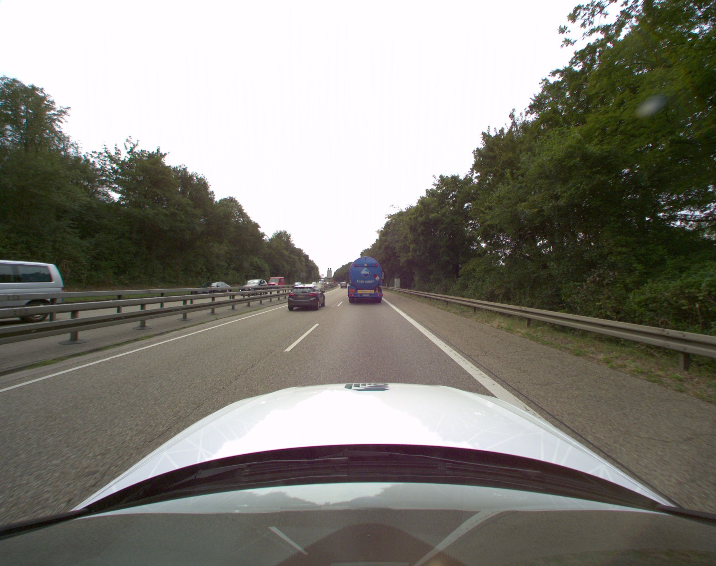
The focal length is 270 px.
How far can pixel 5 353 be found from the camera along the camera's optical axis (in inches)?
214

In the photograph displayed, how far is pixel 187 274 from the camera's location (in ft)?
126

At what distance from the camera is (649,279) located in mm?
7491

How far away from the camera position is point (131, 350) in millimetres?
6252

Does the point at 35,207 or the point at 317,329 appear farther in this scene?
the point at 35,207

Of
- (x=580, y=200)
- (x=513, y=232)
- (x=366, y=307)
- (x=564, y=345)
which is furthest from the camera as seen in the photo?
(x=366, y=307)

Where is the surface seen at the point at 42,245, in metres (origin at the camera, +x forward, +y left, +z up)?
(19.78, 23.70, 2.63)

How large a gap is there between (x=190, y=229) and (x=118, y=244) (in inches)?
279

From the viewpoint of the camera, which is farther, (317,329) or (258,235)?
(258,235)

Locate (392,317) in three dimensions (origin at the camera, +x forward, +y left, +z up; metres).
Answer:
(11.66, -1.28, -1.55)

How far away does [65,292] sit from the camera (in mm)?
9348

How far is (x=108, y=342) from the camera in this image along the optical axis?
673 cm

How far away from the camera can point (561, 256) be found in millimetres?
10745

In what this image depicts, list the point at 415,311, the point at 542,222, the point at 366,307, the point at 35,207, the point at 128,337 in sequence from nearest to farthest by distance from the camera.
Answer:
the point at 128,337, the point at 542,222, the point at 415,311, the point at 366,307, the point at 35,207

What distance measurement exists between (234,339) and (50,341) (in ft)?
13.5

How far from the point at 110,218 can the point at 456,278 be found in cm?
3744

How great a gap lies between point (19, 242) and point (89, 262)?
4773 millimetres

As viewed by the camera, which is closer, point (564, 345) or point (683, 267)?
point (564, 345)

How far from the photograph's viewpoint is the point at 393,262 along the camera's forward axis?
48683 millimetres

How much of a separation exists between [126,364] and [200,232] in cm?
3657

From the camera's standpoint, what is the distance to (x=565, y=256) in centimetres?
1033

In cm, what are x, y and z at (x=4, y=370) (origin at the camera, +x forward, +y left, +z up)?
(466, 623, -152)

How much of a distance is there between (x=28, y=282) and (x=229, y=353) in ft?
26.4
